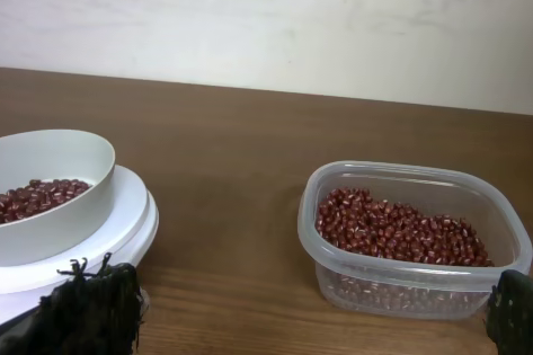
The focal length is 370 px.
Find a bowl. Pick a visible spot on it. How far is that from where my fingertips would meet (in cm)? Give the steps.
Where the fingertips would meet: at (319, 286), depth ~ 9.5 cm
Bowl: at (384, 286), depth ~ 24.6 cm
Ahead = object depth - fingertip depth = 24.6 - 9.5 = 15.1 cm
Right of the fingertips ~ 4.4 cm
Down from the fingertips ~ 5.6 cm
Distance = sqrt(ahead**2 + right**2 + down**2) = sqrt(15.1**2 + 4.4**2 + 5.6**2) = 16.7 cm
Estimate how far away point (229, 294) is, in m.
0.284
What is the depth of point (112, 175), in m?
0.272
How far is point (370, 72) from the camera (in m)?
0.602
